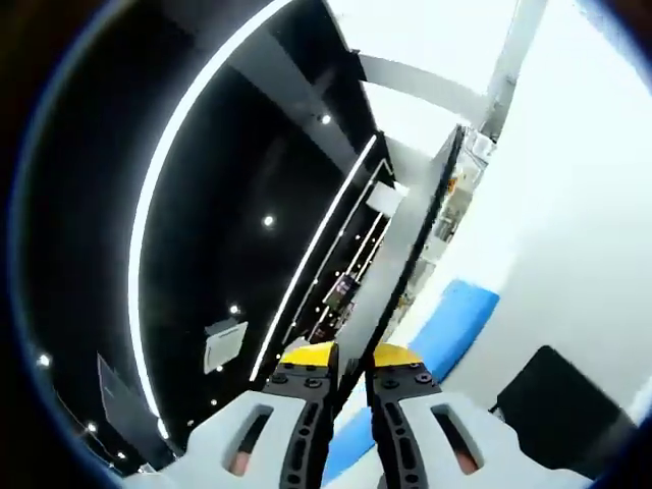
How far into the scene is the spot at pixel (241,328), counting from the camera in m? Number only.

3.54

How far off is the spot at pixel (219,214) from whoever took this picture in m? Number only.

2.44

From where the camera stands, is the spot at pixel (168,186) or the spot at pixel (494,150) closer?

spot at pixel (494,150)

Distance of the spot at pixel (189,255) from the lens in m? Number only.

2.25

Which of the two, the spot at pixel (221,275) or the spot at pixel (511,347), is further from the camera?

spot at pixel (221,275)

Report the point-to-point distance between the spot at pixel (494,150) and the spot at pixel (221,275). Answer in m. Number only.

3.47

